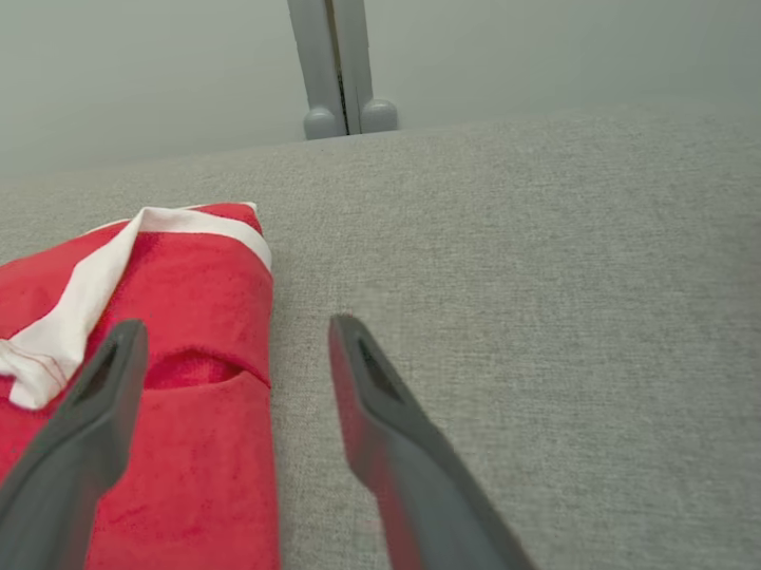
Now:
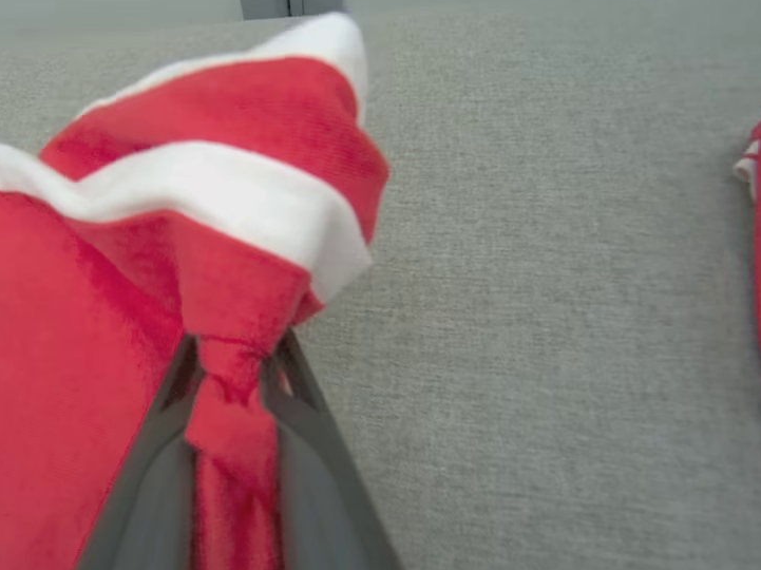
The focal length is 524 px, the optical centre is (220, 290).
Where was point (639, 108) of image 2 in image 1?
[691, 182]
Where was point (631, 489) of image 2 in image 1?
[745, 502]
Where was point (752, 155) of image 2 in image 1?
out of view
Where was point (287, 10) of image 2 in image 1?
[346, 131]
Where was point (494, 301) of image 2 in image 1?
[584, 343]
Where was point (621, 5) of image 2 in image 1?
[660, 105]
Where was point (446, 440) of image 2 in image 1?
[557, 465]
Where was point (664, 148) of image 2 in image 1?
[721, 213]
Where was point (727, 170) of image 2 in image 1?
out of view
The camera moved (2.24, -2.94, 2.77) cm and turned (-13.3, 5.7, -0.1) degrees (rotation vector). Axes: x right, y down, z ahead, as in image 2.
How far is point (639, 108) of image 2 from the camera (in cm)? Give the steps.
Match in image 1: (691, 182)
Lens distortion: too large to triangulate
Depth ≈ 20.2 cm
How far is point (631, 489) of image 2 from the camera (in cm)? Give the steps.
Match in image 1: (745, 502)
Lens distortion: too large to triangulate
Depth ≈ 13.8 cm
